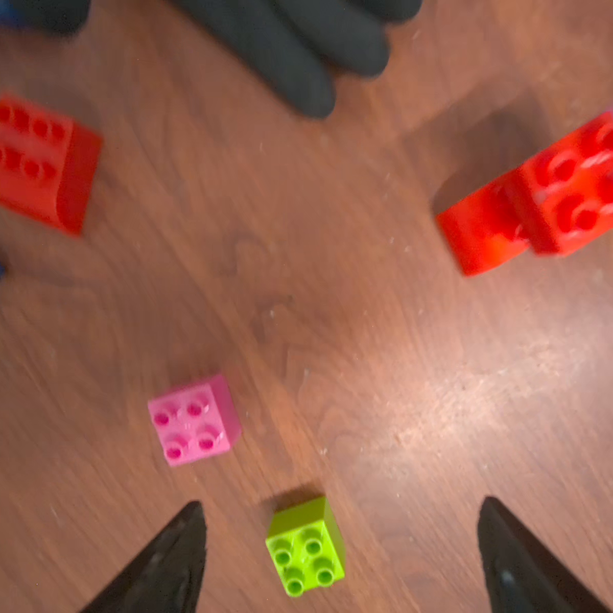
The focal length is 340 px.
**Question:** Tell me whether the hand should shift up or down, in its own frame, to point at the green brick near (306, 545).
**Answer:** Down.

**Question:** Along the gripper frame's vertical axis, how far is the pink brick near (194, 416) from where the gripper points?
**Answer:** Down by 24 mm.

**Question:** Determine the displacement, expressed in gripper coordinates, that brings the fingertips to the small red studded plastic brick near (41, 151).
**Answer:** Left by 131 mm, up by 79 mm, forward by 99 mm.

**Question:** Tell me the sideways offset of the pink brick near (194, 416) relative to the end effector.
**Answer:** Left by 70 mm.

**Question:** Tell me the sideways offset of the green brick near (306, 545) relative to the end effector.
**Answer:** Left by 19 mm.

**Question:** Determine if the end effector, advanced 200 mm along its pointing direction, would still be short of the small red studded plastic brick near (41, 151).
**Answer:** No.

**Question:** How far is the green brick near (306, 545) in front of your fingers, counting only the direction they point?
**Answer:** 41 mm.

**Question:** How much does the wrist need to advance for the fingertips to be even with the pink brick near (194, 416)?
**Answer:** 60 mm.

